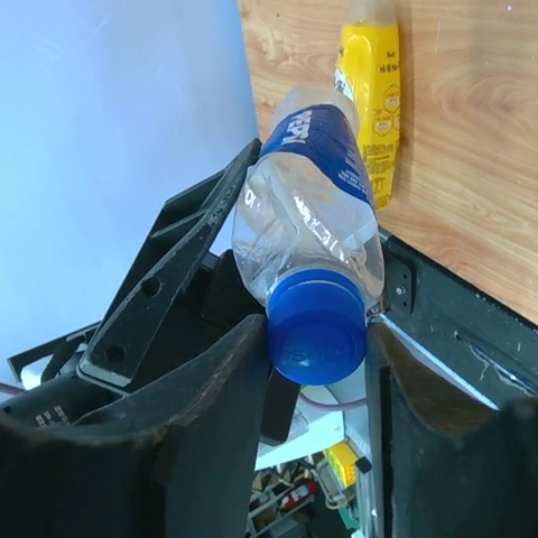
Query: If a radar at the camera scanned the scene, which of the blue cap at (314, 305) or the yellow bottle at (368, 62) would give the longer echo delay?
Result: The yellow bottle
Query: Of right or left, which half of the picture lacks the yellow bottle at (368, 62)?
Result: Left
